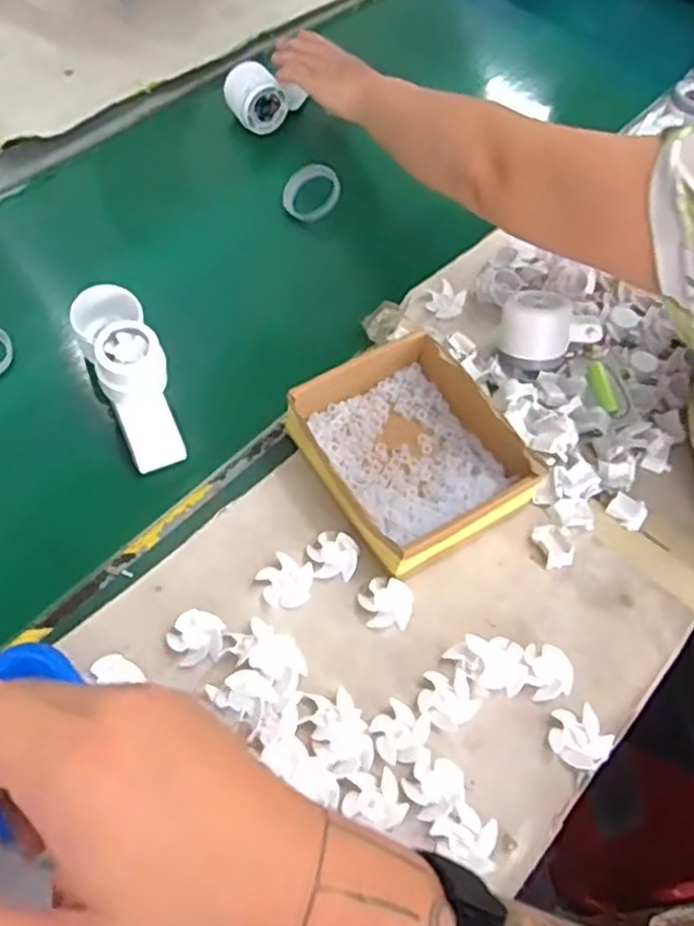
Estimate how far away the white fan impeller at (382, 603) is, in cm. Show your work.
Edges: (356, 599), (414, 599)
Physical size ≈ 4.2 cm
Size in pixels = 414 − 356 = 58 px
Focal length ≈ 730 px
Distance from the camera = focal length × physical size / size in pixels = 730 × 4.2 / 58 = 52.9 cm
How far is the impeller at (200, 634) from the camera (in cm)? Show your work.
Edges: (165, 637), (227, 637)
Physical size ≈ 4.3 cm
Size in pixels = 227 − 165 = 62 px
Distance from the camera = focal length × physical size / size in pixels = 730 × 4.3 / 62 = 50.6 cm
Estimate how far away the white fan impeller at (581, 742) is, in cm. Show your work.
Edges: (552, 710), (597, 767)
Physical size ≈ 4.9 cm
Size in pixels = √((597 − 552)² + (767 − 710)²) = 73 px
Distance from the camera = focal length × physical size / size in pixels = 730 × 4.9 / 73 = 49.0 cm
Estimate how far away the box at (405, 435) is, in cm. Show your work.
Edges: (352, 358), (474, 537)
Physical size ≈ 17.0 cm
Size in pixels = √((474 − 352)² + (537 − 358)²) = 217 px
Distance from the camera = focal length × physical size / size in pixels = 730 × 17.0 / 217 = 57.2 cm
